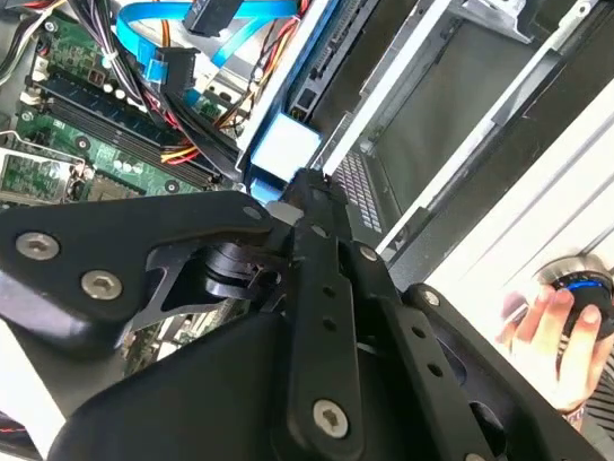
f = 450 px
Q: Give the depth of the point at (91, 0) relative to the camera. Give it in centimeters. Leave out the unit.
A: 22.4
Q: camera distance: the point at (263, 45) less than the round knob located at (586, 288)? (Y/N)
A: Y.
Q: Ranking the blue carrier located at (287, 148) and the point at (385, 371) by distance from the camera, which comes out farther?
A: blue carrier located at (287, 148)
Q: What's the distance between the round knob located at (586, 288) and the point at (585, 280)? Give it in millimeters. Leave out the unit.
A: 7
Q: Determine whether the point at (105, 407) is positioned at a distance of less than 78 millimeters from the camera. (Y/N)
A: Y.
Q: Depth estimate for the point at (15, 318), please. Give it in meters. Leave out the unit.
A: 0.064
